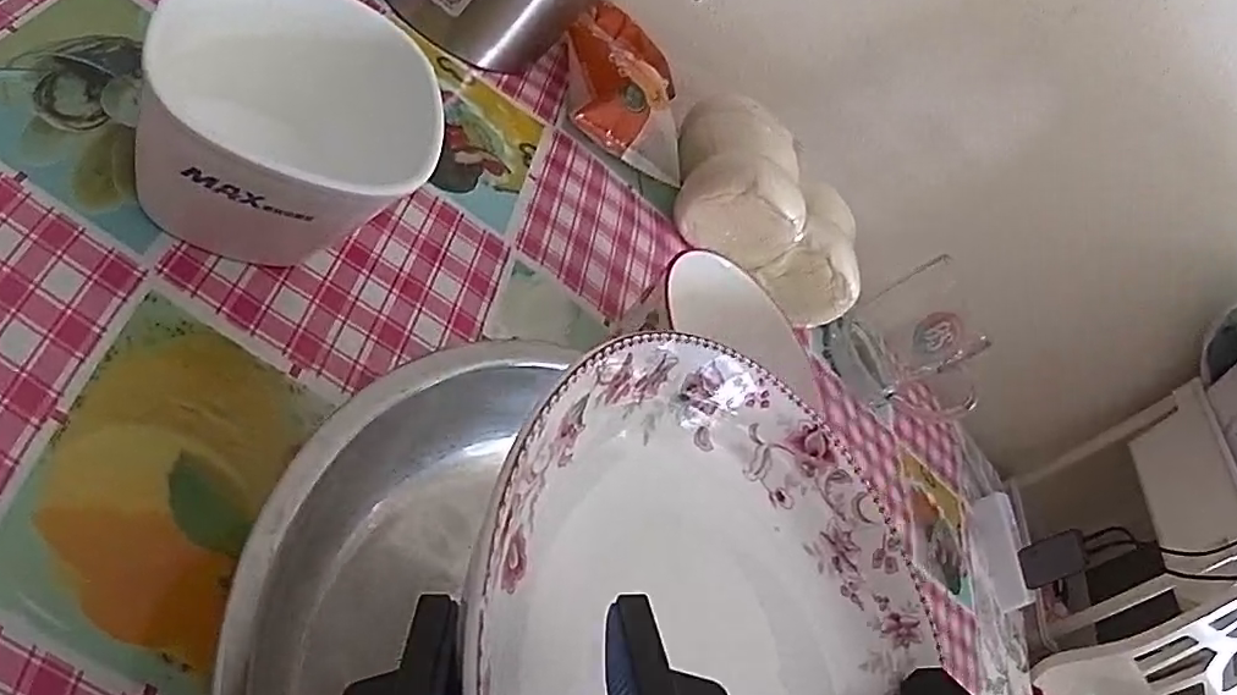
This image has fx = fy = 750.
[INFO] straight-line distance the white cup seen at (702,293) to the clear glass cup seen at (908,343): 26.2 cm
